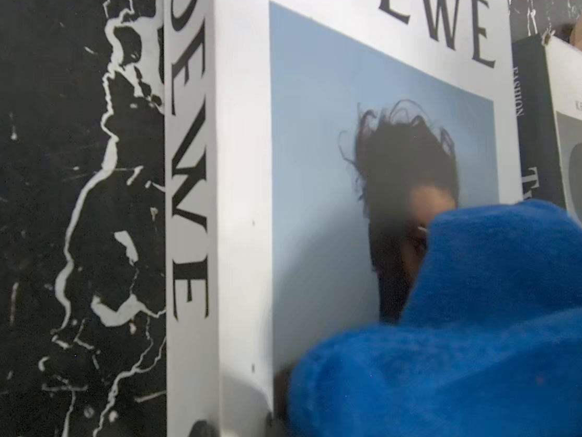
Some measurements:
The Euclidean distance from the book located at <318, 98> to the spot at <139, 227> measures 7.2 centimetres.
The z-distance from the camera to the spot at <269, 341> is 10.1 centimetres.
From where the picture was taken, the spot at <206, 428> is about 8.5 centimetres away.
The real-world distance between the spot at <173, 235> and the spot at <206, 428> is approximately 5.5 centimetres.
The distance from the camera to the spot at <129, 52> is 11.6 centimetres.
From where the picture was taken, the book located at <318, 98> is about 12.3 centimetres away.
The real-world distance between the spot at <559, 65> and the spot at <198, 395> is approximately 26.0 centimetres.
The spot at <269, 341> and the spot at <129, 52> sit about 10.0 centimetres from each other.
